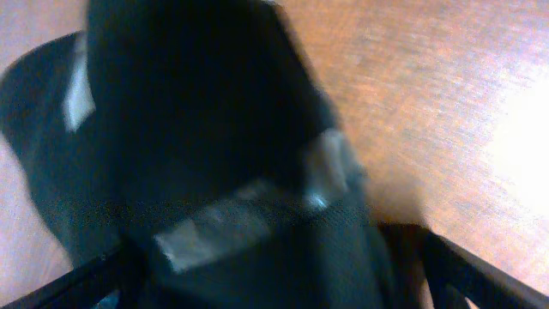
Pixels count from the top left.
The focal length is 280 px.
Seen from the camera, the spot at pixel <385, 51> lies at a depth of 92 mm.
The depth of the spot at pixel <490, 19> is 79 mm.
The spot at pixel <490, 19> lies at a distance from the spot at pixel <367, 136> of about 47 mm.
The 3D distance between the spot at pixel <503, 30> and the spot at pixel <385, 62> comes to 31 mm.
